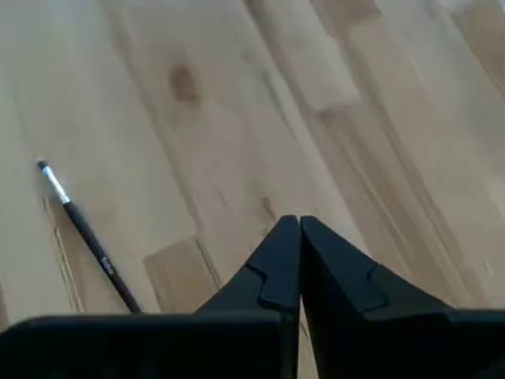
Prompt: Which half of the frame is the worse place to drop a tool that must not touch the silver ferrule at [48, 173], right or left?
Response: left

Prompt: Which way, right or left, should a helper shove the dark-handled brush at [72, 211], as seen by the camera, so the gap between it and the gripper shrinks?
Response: right

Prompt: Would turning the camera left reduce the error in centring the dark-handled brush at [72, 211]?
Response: yes

